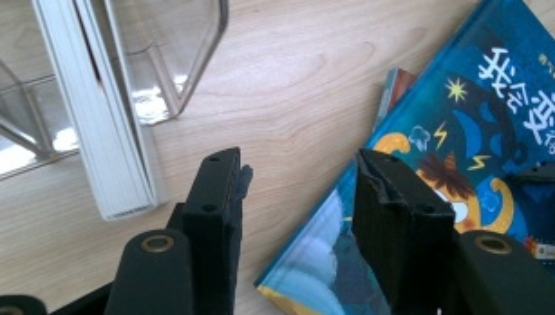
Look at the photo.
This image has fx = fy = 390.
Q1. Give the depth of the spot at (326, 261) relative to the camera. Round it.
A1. I'd estimate 24 cm.

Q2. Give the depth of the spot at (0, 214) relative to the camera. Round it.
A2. I'd estimate 21 cm.

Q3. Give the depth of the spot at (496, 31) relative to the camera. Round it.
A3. I'd estimate 30 cm.

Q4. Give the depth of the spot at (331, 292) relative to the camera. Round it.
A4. I'd estimate 24 cm.

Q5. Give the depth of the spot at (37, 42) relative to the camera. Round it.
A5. I'd estimate 22 cm.

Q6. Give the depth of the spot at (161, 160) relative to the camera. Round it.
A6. I'd estimate 24 cm.

